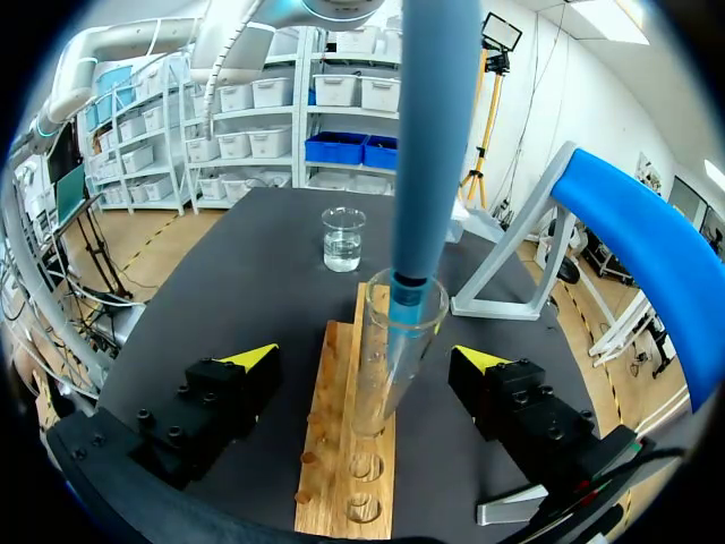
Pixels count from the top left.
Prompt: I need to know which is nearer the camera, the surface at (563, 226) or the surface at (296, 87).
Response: the surface at (563, 226)

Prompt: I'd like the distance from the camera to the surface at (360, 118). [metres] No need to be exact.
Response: 1.89 m

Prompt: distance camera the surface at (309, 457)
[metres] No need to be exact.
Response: 0.15 m

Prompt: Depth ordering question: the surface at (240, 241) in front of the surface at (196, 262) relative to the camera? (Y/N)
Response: N

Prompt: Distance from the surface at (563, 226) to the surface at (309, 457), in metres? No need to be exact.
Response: 0.37 m

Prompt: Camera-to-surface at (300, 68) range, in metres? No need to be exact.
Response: 1.19 m

